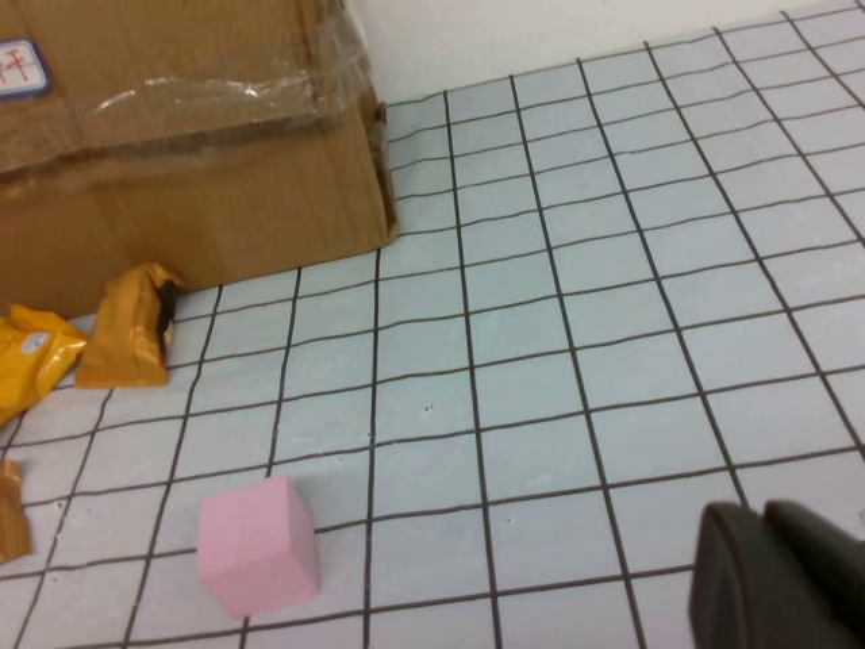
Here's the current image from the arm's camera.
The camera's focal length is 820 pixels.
[request] To crop away whatever lies beyond the pink cube at (x=257, y=530), on the side opposite the small yellow packet at (x=125, y=354), which edge of the image would you trim, right or left?
(a) left (b) right
[reply] b
[request] With sorted(objs, key=lambda o: o.x), would the small yellow packet at (x=125, y=354) appear after or before a detection at the image's centre column?
(a) after (b) before
[reply] b
